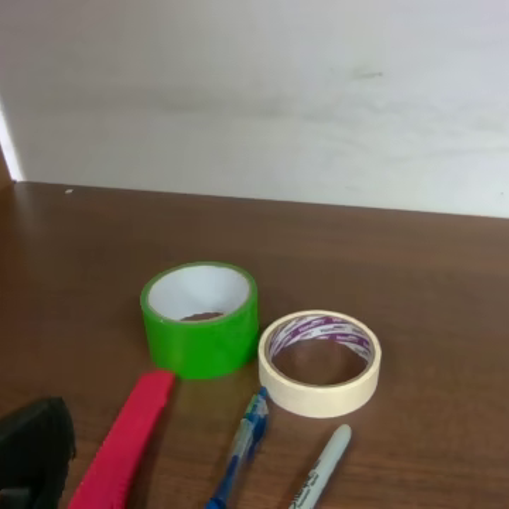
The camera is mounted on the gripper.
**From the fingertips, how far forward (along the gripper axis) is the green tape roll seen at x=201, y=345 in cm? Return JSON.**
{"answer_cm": 19.4}

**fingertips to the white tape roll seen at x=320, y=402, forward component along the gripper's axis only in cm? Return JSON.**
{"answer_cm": 16.0}

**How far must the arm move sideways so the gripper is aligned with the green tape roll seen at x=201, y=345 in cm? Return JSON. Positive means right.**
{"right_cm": -7.0}

